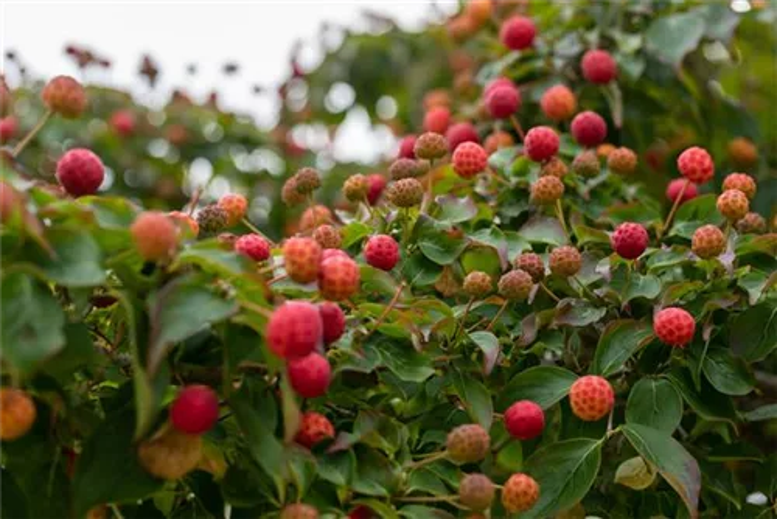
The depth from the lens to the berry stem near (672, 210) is 101 centimeters.
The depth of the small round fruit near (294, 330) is 71 centimeters.
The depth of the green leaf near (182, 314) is 71 centimeters.
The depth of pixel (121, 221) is 74 centimeters.
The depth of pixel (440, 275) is 93 centimeters.
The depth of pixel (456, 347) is 87 centimeters.
